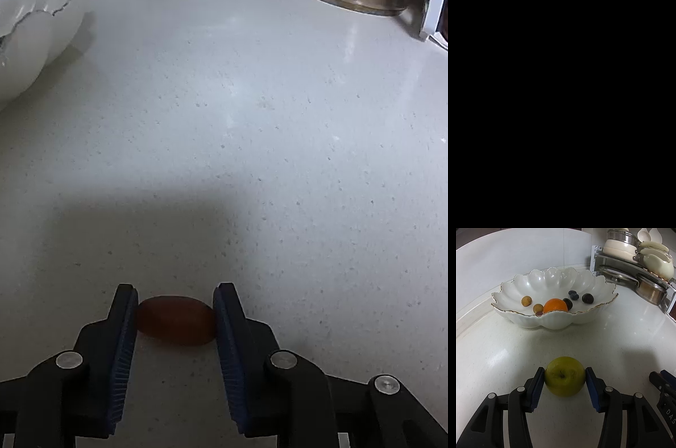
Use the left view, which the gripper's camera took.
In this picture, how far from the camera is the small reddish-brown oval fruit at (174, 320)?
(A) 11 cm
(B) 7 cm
A
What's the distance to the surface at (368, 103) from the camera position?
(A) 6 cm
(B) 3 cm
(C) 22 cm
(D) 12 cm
C
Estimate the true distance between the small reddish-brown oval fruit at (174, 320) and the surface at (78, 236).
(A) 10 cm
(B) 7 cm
B
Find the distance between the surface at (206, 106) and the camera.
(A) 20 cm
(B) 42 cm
A
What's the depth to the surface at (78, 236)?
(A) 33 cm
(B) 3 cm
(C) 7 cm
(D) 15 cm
D
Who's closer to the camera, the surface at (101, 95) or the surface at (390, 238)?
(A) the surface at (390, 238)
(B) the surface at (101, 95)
A
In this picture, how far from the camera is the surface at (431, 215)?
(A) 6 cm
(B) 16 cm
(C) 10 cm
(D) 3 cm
B
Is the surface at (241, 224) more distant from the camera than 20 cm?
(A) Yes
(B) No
B
